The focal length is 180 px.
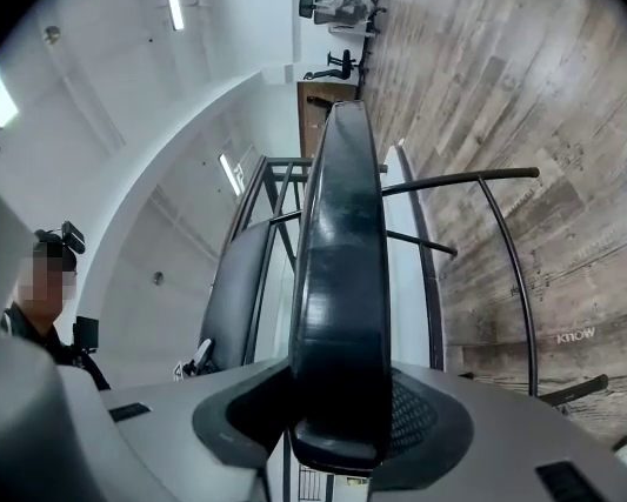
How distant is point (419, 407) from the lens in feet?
0.21

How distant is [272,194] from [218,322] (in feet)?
4.16

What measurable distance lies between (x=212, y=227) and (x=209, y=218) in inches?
10.05

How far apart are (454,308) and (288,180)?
1109 millimetres

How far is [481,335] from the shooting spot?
1.143 ft

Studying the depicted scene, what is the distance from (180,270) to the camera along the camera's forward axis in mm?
3374

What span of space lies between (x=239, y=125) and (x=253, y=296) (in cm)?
543.2

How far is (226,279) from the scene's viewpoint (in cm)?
47.7

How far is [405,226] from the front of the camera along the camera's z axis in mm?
866

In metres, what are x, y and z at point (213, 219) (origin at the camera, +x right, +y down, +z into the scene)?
(-2.571, -0.848, 4.306)

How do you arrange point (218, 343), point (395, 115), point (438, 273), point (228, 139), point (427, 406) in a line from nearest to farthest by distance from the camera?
point (427, 406) < point (218, 343) < point (438, 273) < point (395, 115) < point (228, 139)

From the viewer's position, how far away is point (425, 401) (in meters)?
0.06

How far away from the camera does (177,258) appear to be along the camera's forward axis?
326.3cm

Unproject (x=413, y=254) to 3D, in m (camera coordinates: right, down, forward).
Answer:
(0.464, 0.010, 0.749)

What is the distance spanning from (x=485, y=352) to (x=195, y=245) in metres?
4.74

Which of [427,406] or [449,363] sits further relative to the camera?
[449,363]

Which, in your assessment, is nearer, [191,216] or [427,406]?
[427,406]

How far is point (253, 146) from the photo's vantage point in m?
4.74

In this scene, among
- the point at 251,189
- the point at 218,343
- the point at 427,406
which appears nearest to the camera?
the point at 427,406

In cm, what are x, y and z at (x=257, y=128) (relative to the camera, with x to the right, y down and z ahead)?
(-154.4, -328.9, 427.0)

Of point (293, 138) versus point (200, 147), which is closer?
point (200, 147)

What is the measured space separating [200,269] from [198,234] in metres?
0.88

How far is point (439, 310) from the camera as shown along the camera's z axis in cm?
57.5
